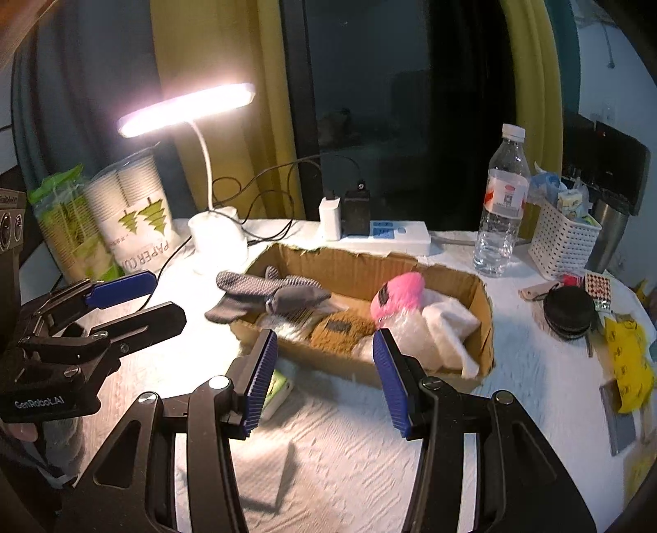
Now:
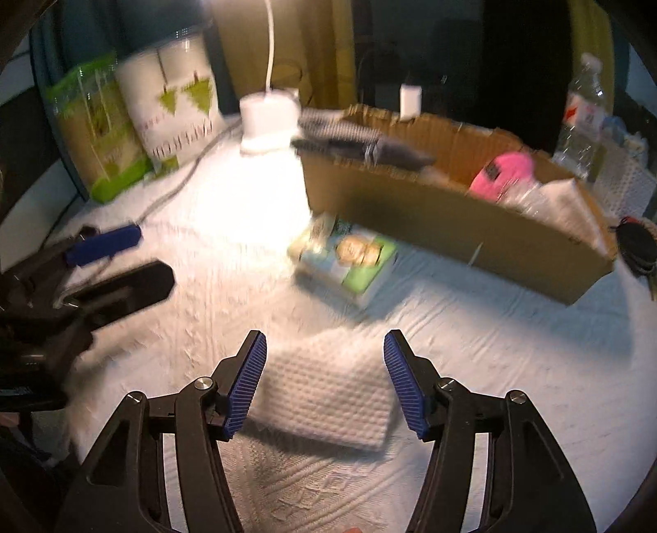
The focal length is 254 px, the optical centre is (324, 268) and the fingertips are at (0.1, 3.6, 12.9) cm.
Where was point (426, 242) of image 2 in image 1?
[317, 366]
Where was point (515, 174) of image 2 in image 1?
[399, 301]
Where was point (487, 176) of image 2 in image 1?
[379, 300]
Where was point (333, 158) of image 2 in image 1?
[238, 316]
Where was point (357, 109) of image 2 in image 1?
[273, 245]
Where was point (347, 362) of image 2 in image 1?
[250, 455]
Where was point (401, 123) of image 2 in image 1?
[309, 253]
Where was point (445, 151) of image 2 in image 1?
[348, 274]
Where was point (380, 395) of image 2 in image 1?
[271, 476]
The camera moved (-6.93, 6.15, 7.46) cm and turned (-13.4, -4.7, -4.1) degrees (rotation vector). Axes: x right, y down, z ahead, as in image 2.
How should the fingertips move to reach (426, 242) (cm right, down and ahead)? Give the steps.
Match in image 1: (317, 366)
Lens distortion: too large to triangulate
Depth ≈ 18.0 cm
Right of the camera ≈ 7.8 cm
Down from the camera ≈ -1.9 cm
From the fingertips = (right, down, depth) - fingertips = (7.8, -1.9, 18.0) - (0.1, 3.6, 12.9) = (7.7, -5.5, 5.1) cm
Between the fingers? no
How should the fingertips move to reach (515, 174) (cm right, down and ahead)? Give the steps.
Match in image 1: (399, 301)
Lens distortion: too large to triangulate
Depth ≈ 16.1 cm
Right of the camera ≈ 16.5 cm
Down from the camera ≈ -8.1 cm
From the fingertips = (right, down, depth) - fingertips = (16.5, -8.1, 16.1) - (0.1, 3.6, 12.9) = (16.4, -11.7, 3.2) cm
Between the fingers? no
